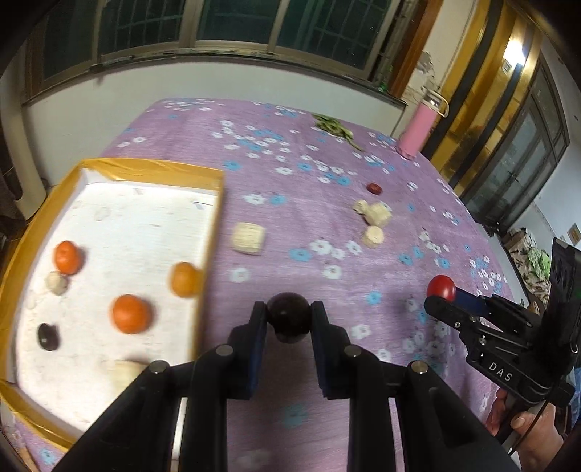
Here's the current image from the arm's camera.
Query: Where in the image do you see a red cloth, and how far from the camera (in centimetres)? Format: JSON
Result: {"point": null, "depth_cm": null}
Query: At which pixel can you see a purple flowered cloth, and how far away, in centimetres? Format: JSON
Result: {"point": [327, 163], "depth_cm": 39.8}
